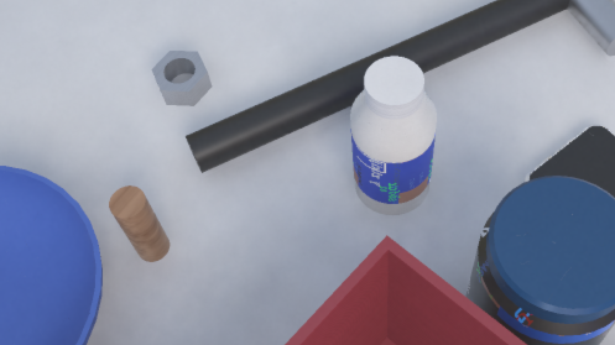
depth margin the nut @ (177, 67) over the cylinder @ (139, 223) (mm): 100
the spot at pixel (587, 247) depth from viewpoint (mm): 343
the spot at pixel (568, 83) camera distance (mm): 515
